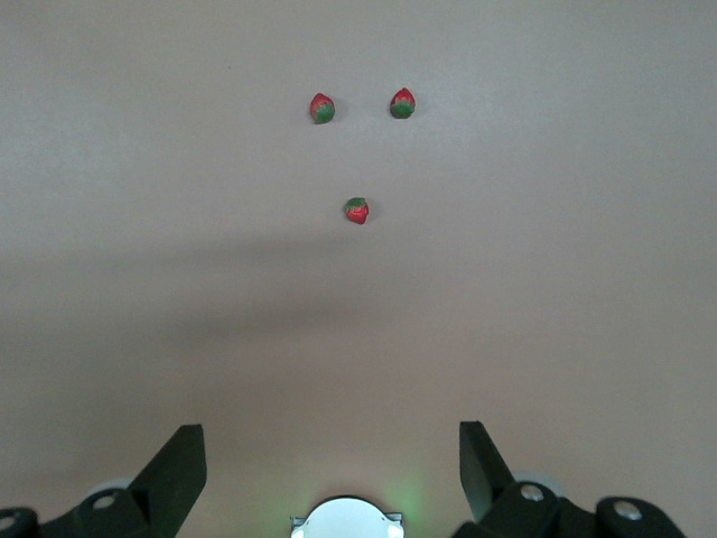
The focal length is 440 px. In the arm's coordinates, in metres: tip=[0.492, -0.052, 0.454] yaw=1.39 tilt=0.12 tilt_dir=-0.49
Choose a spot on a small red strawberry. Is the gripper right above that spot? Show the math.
Small red strawberry: pixel (356, 207)
Going straight down, the gripper lands at: (362, 238)
Error right in the picture: about -0.006 m
Error up in the picture: about 0.045 m
Picture right, in the arm's axes = (cos(yaw), sin(yaw)) = (cos(1.39), sin(1.39)) = (0.180, 0.984)
Picture up, in the arm's axes = (-sin(yaw), cos(yaw)) = (-0.984, 0.180)
Move = error right * picture right + error up * picture up = -0.006 * (0.180, 0.984) + 0.045 * (-0.984, 0.180) = (-0.045, 0.002) m
Goal = tip + move = (0.492, -0.052) + (-0.045, 0.002) = (0.447, -0.050) m
Distance to move = sqrt((-0.045)^2 + 0.002^2) = 0.045 m
Lined up (within 0.02 m)? 0.045 >= 0.02, so no
